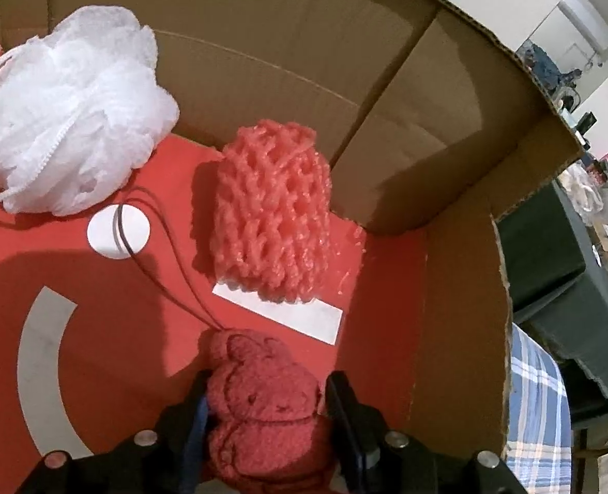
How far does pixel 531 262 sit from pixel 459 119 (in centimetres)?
56.1

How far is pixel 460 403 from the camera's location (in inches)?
3.63

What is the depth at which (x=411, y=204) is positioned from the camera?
173mm

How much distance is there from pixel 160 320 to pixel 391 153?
0.14m

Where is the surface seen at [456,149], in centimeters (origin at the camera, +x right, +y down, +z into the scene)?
(7.6, -5.1, 14.0)

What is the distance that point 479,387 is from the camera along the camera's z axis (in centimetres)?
8.9

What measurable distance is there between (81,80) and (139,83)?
0.96 inches

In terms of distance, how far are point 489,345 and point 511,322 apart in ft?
0.04

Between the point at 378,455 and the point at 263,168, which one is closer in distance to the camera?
the point at 378,455

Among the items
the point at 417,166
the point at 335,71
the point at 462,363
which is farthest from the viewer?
the point at 417,166

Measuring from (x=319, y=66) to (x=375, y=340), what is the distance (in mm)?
133

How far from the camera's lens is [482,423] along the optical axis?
0.259 ft

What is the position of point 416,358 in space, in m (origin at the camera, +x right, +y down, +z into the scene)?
(0.051, 0.048, 0.129)

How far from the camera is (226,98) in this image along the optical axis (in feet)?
0.50

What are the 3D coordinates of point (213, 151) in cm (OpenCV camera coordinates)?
(-5.3, -5.9, 18.1)

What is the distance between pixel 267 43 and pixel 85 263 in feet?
0.43

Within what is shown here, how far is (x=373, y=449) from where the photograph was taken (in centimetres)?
6.8

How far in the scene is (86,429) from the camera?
0.272 feet

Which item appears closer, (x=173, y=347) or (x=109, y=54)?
(x=109, y=54)

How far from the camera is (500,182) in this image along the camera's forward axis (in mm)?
132

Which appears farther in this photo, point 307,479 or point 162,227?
point 162,227

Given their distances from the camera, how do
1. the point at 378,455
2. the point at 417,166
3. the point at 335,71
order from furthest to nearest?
the point at 417,166
the point at 335,71
the point at 378,455

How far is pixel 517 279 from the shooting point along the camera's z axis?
1.780 feet
